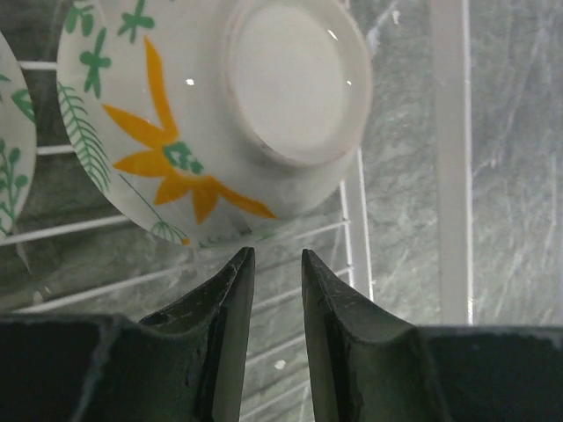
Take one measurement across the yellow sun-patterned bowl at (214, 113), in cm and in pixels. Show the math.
True span ≈ 9.5 cm
Edge pixels: (64, 123), (365, 123)
Span in pixels = 365 - 64 = 301 px
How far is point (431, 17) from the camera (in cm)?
28.0
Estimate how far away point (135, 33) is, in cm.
8.8
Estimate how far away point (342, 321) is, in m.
0.074
